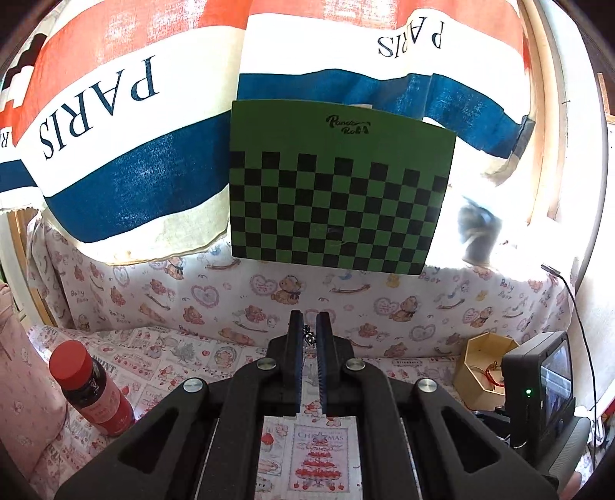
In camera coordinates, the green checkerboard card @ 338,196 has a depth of 0.170 m.
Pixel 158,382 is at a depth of 0.204 m.
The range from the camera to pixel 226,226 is 0.207 m.
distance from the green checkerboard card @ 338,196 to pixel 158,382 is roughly 0.273 m
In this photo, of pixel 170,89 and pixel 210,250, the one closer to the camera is pixel 170,89.
